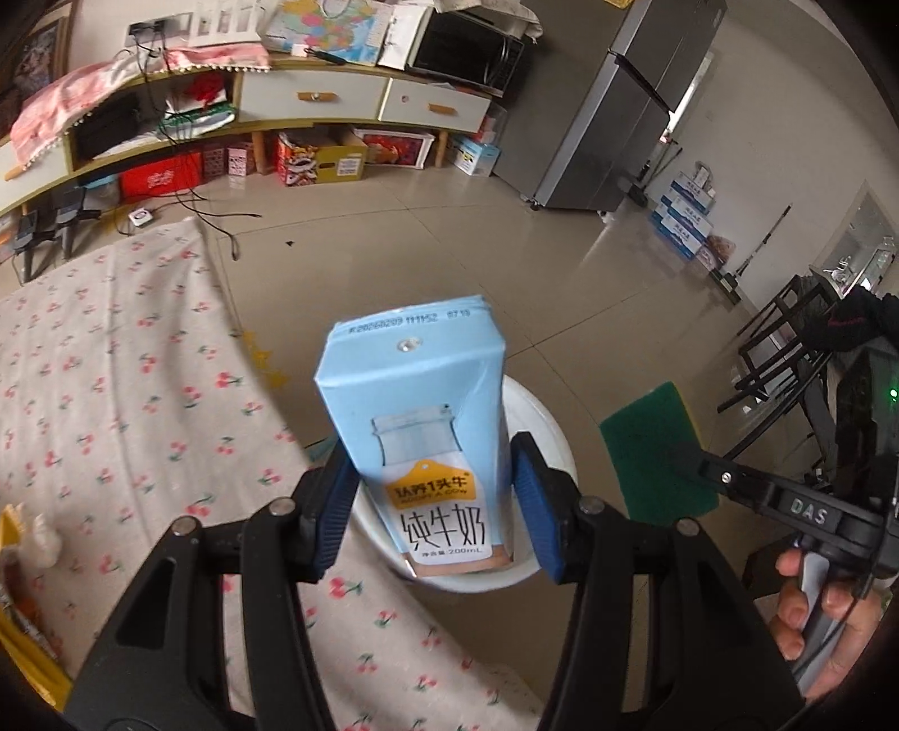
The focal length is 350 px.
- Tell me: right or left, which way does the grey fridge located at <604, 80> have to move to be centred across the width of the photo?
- left
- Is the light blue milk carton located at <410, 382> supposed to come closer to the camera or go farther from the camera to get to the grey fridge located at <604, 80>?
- farther
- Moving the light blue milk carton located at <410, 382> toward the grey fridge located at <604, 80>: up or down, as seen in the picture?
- up
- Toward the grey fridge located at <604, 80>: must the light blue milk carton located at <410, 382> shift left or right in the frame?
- right
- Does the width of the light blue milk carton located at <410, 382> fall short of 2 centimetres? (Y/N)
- N
